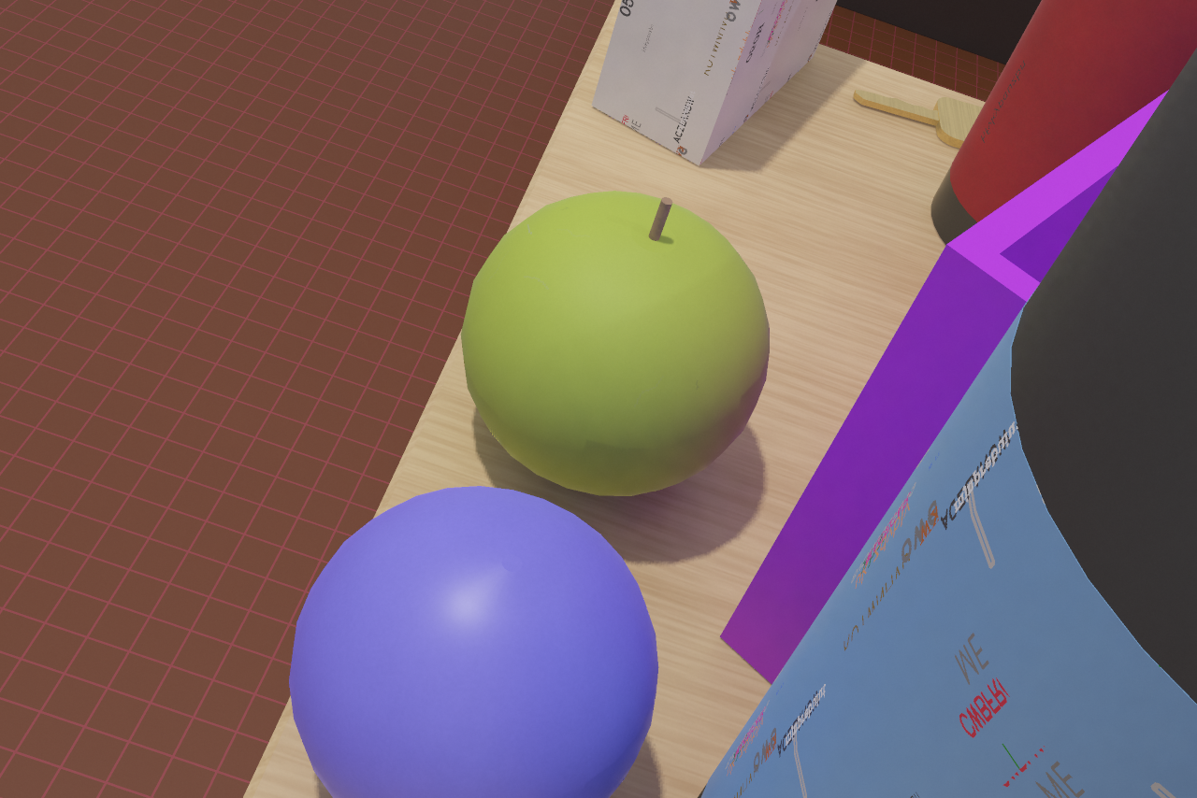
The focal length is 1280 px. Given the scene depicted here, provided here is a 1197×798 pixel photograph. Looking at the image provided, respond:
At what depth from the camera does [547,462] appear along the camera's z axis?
0.29 m

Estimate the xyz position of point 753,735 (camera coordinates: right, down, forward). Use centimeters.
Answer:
(2.3, 5.1, 19.4)

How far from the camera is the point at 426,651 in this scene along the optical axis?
20.4 centimetres

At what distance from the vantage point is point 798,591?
27.0cm

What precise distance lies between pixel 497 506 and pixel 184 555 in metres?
1.23

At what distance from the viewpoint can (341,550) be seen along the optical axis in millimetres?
228

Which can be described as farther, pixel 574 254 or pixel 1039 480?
pixel 574 254

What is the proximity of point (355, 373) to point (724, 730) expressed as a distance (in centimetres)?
136.9

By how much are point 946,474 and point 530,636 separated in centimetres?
8.6

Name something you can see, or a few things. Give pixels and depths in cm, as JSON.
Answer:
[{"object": "ball", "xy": [474, 654], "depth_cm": 20.3}]

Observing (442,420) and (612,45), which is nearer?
(442,420)

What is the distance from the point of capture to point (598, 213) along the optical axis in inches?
11.17

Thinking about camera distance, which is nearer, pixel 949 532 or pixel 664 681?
pixel 949 532

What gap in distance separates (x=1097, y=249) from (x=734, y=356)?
0.518ft

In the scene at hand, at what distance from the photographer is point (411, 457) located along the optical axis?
1.012ft

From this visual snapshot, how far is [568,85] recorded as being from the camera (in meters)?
2.16

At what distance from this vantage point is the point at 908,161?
455mm

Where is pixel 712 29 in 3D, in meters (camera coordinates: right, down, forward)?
(0.035, -0.112, 0.390)
